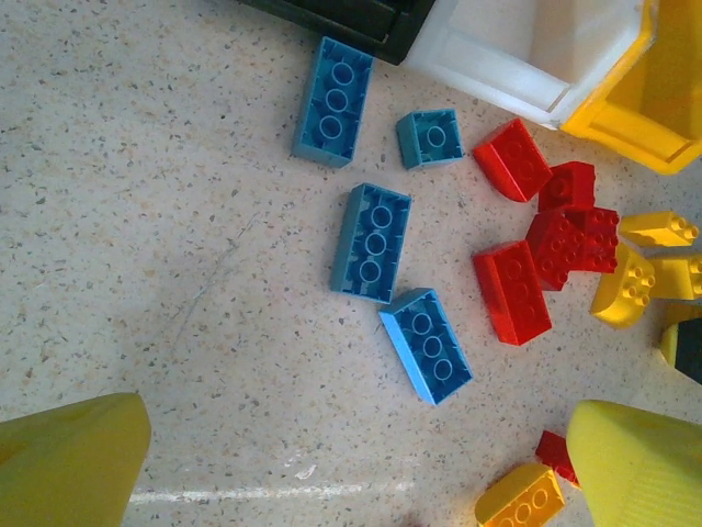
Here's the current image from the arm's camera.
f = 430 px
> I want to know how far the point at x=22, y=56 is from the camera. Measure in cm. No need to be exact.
20 centimetres
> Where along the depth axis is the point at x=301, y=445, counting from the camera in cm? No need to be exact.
25 centimetres
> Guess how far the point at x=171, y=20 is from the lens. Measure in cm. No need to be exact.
23 centimetres
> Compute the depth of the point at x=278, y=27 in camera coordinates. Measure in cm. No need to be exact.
25 centimetres
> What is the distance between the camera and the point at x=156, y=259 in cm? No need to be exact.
22 centimetres
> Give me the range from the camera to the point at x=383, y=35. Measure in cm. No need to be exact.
23 centimetres
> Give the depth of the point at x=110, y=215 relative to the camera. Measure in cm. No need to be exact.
22 centimetres
